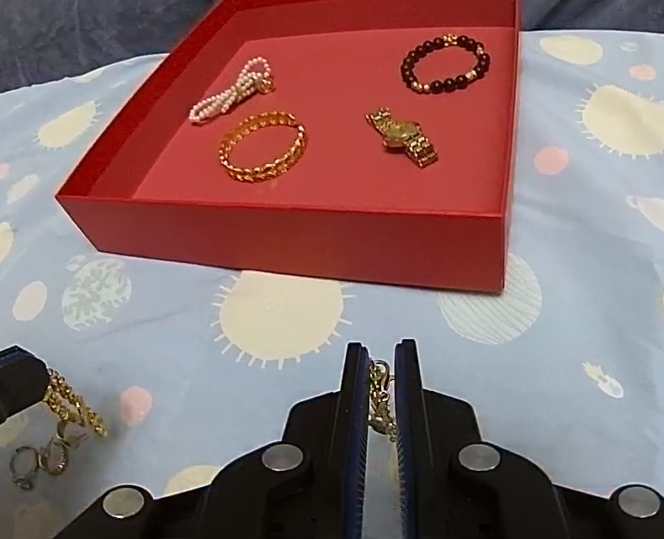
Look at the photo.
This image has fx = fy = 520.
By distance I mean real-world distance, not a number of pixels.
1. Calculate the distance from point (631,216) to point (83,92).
18.3 inches
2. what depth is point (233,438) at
8.2 inches
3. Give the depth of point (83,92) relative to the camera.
17.2 inches
